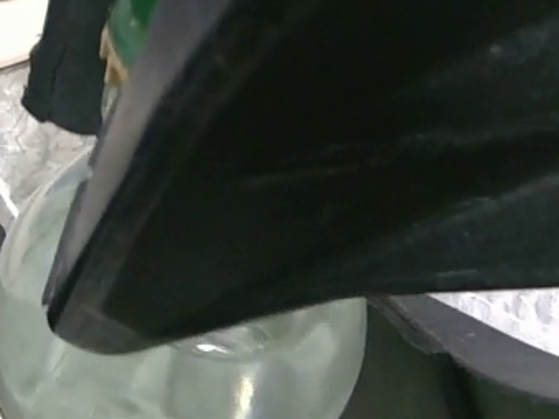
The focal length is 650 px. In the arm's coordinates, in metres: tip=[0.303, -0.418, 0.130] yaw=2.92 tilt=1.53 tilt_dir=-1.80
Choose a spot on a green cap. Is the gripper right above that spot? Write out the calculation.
Green cap: at (126, 30)
Where the gripper would land: (105, 397)
Offset right in the image ≈ -0.017 m (as if seen from straight overhead; perspective puts the point's pixel right of the landing spot)
Offset up in the image ≈ -0.020 m (as if seen from straight overhead; perspective puts the point's pixel above the landing spot)
Image right, in the arm's axes = (cos(yaw), sin(yaw)) = (cos(2.92), sin(2.92)) = (-0.976, 0.220)
Image up, in the arm's axes = (-sin(yaw), cos(yaw)) = (-0.220, -0.976)
Move = offset right × image right + offset up × image up = -0.017 × (-0.976, 0.220) + (-0.020) × (-0.220, -0.976) = (0.021, 0.016) m
Target = tip + move = (0.303, -0.418) + (0.021, 0.016) = (0.324, -0.402) m
Distance to move = √(0.021² + 0.016²) = 0.026 m
Lined up (within 0.02 m)? 0.026 ≥ 0.02, so no
